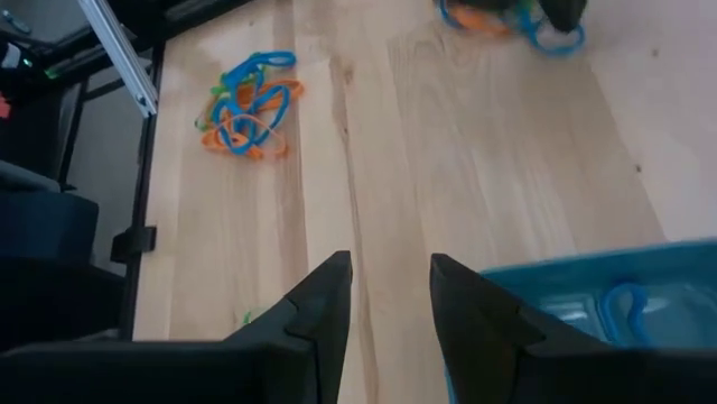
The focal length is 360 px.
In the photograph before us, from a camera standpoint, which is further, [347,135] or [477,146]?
[347,135]

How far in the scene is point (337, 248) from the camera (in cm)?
28.4

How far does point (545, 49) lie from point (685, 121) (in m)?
0.10

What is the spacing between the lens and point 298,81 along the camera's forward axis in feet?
1.15

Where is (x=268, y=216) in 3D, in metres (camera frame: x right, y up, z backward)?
(-0.080, -0.011, -0.317)

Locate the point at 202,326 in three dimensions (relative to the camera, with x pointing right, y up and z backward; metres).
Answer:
(-0.133, -0.104, -0.306)

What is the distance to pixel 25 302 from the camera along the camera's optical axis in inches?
27.98

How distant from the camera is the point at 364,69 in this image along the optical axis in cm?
33.0

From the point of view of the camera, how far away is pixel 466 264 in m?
0.25

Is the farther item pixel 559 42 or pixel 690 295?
pixel 559 42

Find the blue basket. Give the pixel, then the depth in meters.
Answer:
(606,297), 0.205 meters

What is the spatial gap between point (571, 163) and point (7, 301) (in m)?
0.95

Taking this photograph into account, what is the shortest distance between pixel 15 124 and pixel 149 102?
1949 millimetres

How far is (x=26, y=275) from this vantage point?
2.332 feet

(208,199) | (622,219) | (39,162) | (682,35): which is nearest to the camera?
(622,219)

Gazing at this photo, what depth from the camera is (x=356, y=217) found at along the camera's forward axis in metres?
0.29

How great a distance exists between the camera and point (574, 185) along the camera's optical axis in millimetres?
236

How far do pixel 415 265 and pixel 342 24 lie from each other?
249 mm
